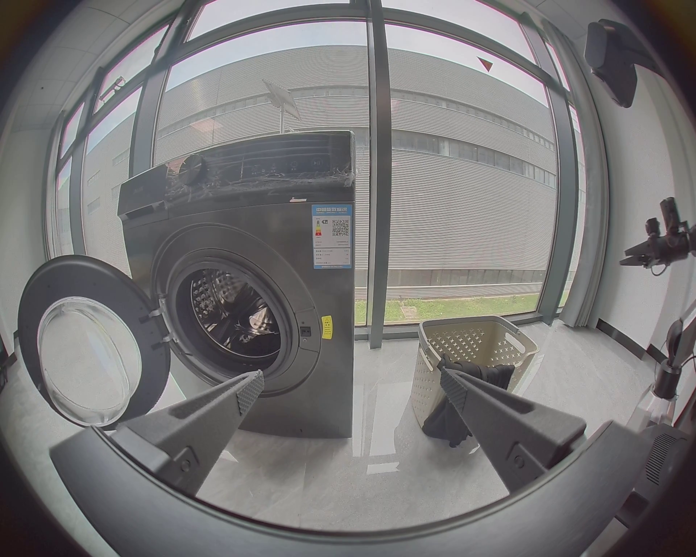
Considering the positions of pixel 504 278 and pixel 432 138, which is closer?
pixel 432 138

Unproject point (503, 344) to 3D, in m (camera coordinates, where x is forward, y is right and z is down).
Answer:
(0.578, 0.603, 0.254)

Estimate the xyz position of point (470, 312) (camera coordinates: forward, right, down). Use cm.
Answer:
(114.4, 84.4, 23.4)

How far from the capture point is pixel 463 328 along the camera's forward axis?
642 millimetres

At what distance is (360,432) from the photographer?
1.812 feet

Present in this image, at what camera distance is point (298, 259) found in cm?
32.4

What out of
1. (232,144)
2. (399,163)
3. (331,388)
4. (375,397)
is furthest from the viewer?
(399,163)

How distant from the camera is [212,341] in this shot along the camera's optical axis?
1.539ft

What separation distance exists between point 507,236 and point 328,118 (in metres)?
1.263

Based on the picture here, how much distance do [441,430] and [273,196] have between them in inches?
27.69

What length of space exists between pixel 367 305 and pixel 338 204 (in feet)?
2.701

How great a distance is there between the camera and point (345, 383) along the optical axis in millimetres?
424

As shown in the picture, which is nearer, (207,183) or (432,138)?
(207,183)

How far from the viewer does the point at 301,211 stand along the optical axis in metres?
0.297

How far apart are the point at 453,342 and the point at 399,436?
403mm

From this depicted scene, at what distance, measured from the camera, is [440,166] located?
83.5 centimetres

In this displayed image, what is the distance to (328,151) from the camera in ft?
0.874

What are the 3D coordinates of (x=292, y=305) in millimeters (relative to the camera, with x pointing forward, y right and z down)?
(363, -109, 52)

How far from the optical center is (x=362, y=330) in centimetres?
109.4

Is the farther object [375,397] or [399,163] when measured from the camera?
[399,163]

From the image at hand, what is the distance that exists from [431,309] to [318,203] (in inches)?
41.44

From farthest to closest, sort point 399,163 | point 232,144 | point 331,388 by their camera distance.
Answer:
point 399,163 → point 331,388 → point 232,144

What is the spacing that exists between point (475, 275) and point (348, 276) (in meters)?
1.084
